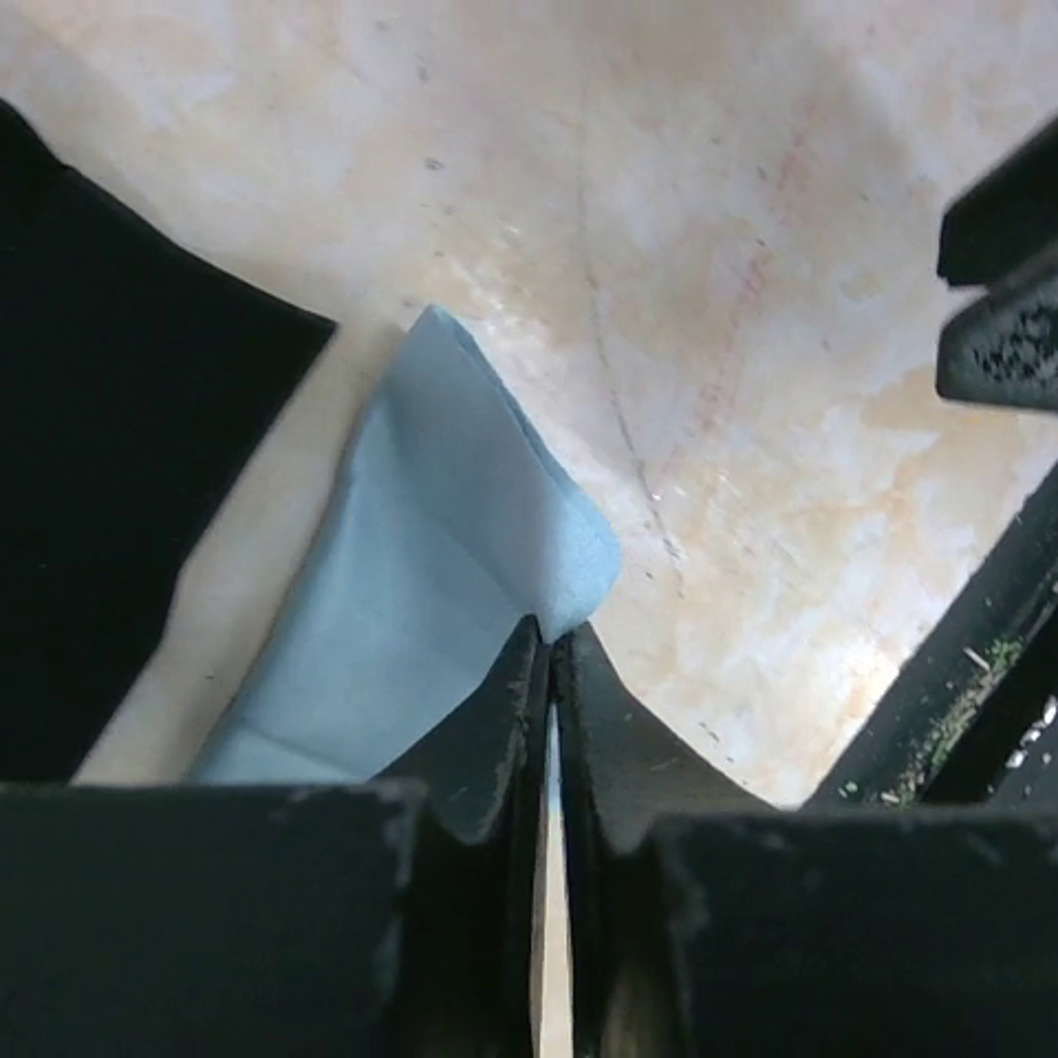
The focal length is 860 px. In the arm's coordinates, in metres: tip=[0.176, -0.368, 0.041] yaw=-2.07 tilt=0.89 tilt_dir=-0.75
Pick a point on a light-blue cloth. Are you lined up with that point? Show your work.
Light-blue cloth: at (459, 530)
Going straight down, the gripper lands at: (517, 621)
Gap right in the image ≈ -0.014 m
Gap up in the image ≈ 0.020 m
Image right, in the arm's axes = (cos(yaw), sin(yaw)) = (cos(-2.07), sin(-2.07)) = (-0.479, -0.878)
Image up, in the arm's axes = (-sin(yaw), cos(yaw)) = (0.878, -0.479)
Move = gap right × image right + gap up × image up = -0.014 × (-0.479, -0.878) + 0.020 × (0.878, -0.479) = (0.024, 0.003) m
New position = tip + move = (0.176, -0.368) + (0.024, 0.003) = (0.200, -0.365) m
Distance to move = √(0.024² + 0.003²) = 0.024 m
Lined up (within 0.02 m)? 0.024 ≥ 0.02, so no
